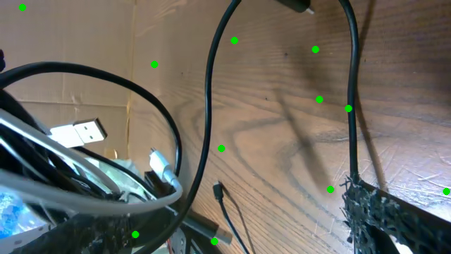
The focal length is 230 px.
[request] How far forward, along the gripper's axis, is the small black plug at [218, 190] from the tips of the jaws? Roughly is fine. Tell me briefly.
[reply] 0.18m in the pointing direction.
